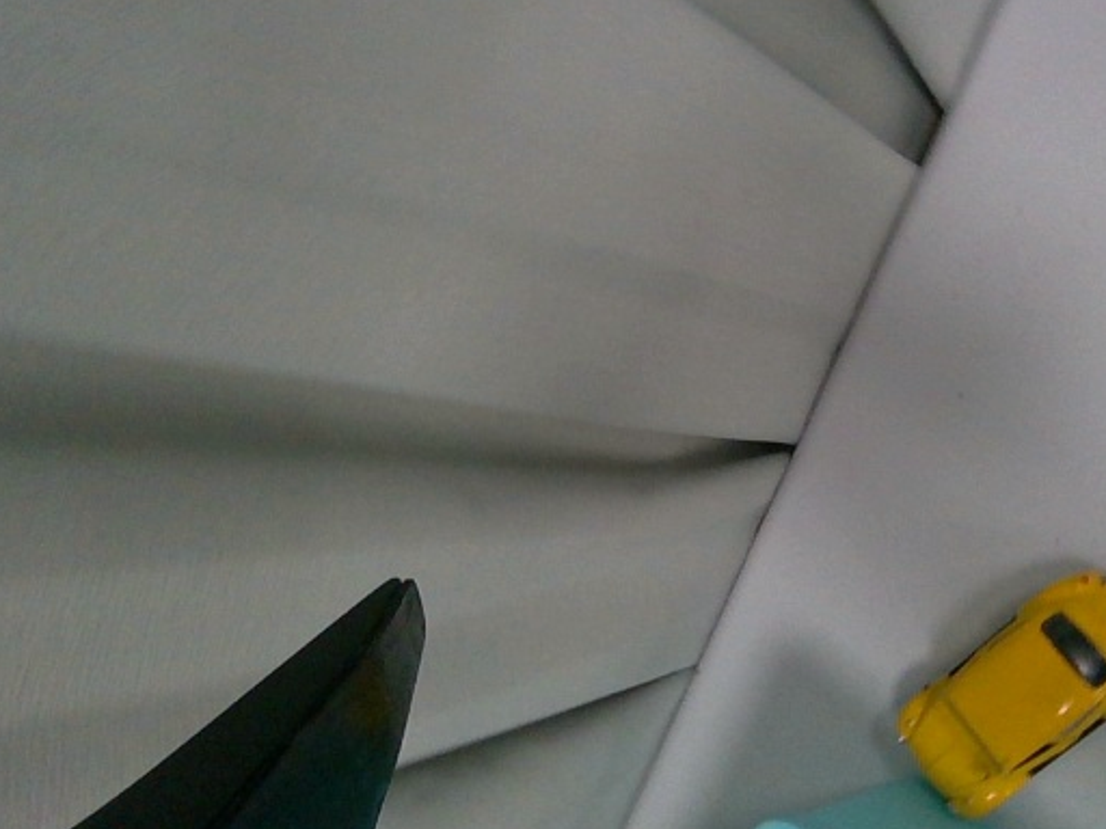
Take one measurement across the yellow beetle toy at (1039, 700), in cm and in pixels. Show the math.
Real span ~ 4.4 cm
Edges: (991, 640), (1074, 745)
Span in the image = sqrt((1074 - 991)**2 + (745 - 640)**2) = 134 px
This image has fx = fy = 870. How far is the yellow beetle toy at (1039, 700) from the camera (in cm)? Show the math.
Depth = focal length * real span / span in the image = 870 * 4.4 / 134 = 28.6 cm
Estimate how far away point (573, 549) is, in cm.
29.9
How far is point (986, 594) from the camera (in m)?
0.350
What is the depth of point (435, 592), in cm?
25.0
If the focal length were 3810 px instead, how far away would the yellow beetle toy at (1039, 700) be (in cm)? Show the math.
Depth = focal length * real span / span in the image = 3810 * 4.4 / 134 = 125.1 cm
